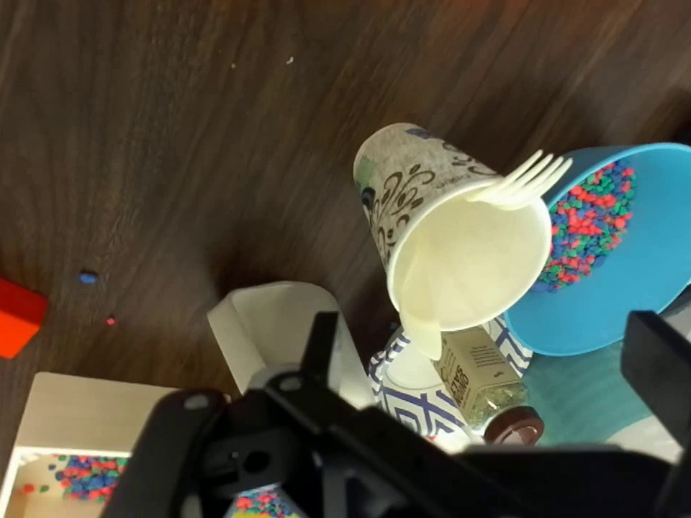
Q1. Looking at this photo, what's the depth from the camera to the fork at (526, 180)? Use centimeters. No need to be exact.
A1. 22

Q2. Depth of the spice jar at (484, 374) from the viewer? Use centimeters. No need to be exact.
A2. 40

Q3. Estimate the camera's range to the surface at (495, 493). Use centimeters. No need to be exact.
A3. 7

